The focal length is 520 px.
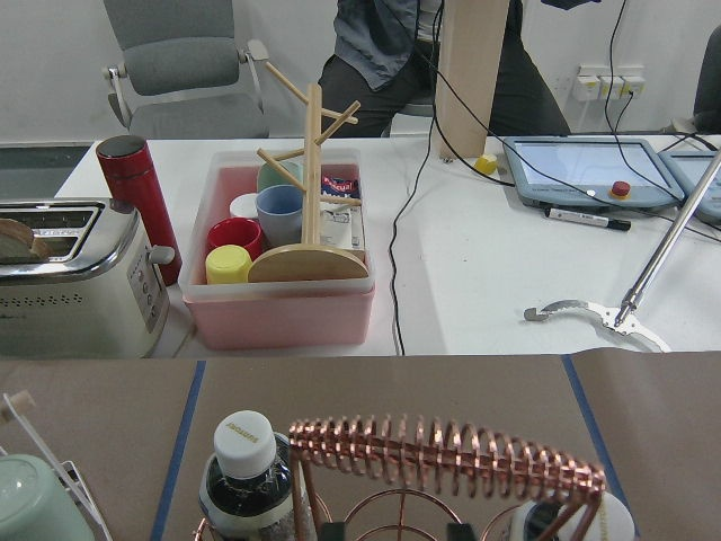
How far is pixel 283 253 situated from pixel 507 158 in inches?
24.11

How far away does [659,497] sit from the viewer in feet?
1.51

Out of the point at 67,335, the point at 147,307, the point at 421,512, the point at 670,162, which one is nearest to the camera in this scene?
the point at 421,512

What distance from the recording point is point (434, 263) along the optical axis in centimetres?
84.9

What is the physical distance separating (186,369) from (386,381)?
21.6 cm

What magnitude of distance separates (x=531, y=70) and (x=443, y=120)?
1.352 ft

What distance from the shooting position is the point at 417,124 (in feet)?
4.51

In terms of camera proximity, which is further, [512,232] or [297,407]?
[512,232]

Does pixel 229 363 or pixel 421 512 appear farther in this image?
pixel 229 363

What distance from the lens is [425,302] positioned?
2.566 feet

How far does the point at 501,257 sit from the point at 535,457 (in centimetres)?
74.1

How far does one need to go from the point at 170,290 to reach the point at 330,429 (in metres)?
0.68

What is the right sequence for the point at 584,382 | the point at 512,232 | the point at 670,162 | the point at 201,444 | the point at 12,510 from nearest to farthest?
the point at 12,510, the point at 201,444, the point at 584,382, the point at 512,232, the point at 670,162

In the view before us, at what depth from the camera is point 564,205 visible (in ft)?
3.07

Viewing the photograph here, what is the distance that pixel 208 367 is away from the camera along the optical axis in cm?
56.4

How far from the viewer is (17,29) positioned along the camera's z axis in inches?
81.13

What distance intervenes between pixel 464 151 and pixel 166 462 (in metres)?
0.82

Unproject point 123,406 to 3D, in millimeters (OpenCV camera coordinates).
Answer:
(-240, 134, 529)

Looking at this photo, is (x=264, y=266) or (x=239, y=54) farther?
(x=239, y=54)

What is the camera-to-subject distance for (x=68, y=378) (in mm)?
553

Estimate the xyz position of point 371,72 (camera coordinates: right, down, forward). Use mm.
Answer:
(24, -476, 1241)

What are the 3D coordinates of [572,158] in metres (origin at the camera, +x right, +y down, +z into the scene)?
(0.416, -0.226, 1.029)

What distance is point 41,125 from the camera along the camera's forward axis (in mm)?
2332
